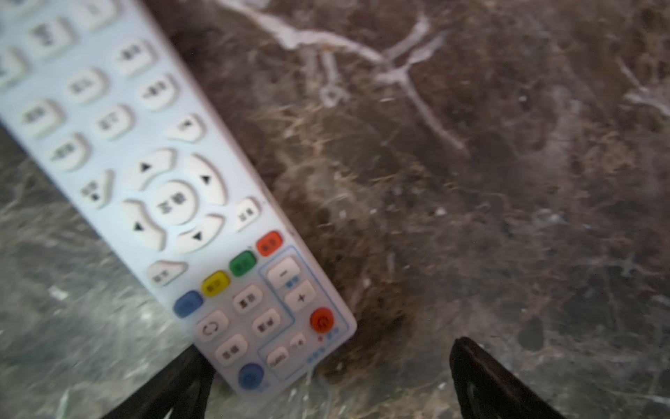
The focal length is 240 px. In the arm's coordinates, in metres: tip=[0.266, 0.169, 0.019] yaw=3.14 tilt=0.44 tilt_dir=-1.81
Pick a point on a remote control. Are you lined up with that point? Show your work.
Remote control: at (105, 108)
Going straight down, the gripper lands at: (329, 352)
Gap right in the picture ≈ -0.069 m
Gap up in the picture ≈ 0.083 m
Picture right, in the arm's axes = (cos(yaw), sin(yaw)) = (cos(3.14), sin(3.14)) = (-1.000, 0.002)
Picture up, in the arm's axes = (-sin(yaw), cos(yaw)) = (-0.002, -1.000)
Move = gap right · picture right + gap up · picture up = -0.069 · (-1.000, 0.002) + 0.083 · (-0.002, -1.000) = (0.069, -0.083) m
Goal = tip + move = (0.266, 0.169) + (0.069, -0.083) = (0.335, 0.086) m
Distance to move = √(0.069² + (-0.083)²) = 0.108 m
Lined up (within 0.02 m)? 0.108 ≥ 0.02, so no
